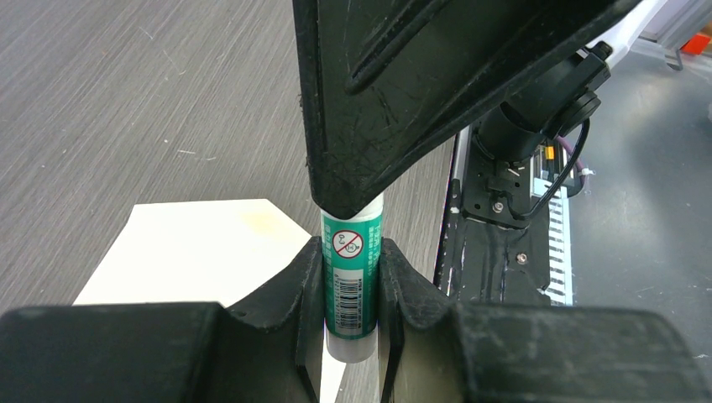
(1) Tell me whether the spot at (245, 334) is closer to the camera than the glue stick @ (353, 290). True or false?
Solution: True.
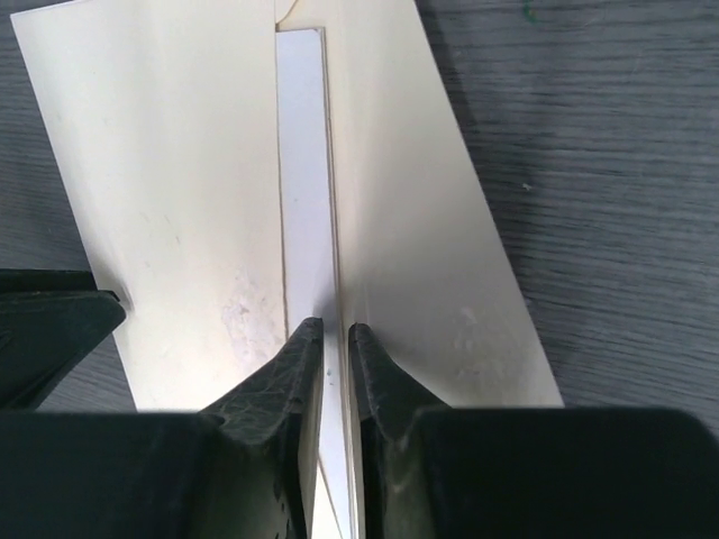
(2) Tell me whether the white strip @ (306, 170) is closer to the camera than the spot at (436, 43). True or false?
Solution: False.
